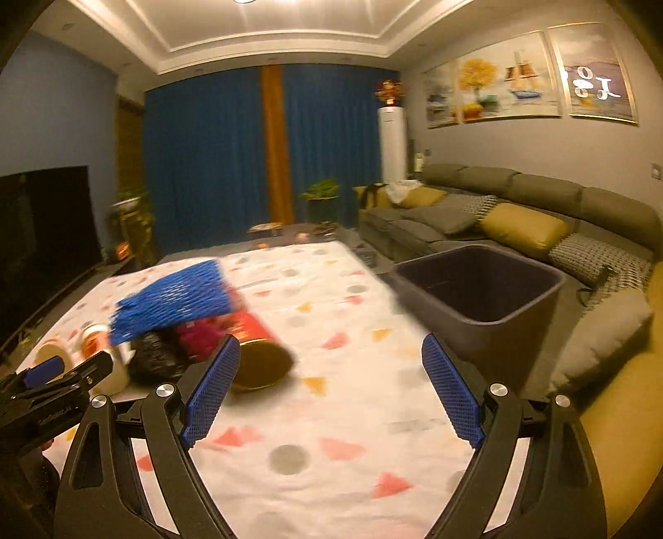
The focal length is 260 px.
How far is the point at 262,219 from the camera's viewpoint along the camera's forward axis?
3226 mm

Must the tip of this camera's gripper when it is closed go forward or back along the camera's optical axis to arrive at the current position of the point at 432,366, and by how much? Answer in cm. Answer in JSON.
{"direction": "back", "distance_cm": 3.3}

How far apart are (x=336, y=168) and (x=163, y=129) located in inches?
96.33

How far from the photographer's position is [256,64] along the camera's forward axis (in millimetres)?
2401

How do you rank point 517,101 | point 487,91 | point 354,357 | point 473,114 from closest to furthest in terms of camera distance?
point 354,357
point 517,101
point 487,91
point 473,114

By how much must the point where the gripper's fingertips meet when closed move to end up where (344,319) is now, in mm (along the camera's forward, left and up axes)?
(235, -20, -33)

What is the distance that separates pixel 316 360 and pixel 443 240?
5.026 ft

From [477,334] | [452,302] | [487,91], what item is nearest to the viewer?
[477,334]

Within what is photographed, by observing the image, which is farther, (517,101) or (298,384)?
(517,101)

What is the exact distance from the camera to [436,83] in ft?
7.283

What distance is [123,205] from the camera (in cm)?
168.2

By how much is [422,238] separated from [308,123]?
2315 mm

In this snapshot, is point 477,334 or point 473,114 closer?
point 477,334

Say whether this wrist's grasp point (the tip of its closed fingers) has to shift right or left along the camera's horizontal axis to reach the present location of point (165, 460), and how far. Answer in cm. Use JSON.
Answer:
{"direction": "left", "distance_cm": 4.0}

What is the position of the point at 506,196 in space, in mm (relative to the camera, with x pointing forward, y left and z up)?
(1608, -1390, 588)

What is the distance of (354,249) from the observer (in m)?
1.398

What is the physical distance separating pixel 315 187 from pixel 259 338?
4.614ft

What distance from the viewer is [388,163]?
3137mm

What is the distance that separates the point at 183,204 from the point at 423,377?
345.2 centimetres

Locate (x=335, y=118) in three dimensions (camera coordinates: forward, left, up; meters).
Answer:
(2.988, -0.068, 2.032)

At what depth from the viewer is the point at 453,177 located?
2.217m

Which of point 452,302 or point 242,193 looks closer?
point 452,302

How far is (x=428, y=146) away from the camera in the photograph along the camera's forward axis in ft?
9.162

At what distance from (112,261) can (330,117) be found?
3017mm

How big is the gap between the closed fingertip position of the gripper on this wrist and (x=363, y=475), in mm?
126

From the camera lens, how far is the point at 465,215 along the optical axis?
66.95 inches

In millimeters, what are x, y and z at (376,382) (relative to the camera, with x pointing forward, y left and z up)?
(249, -48, -116)
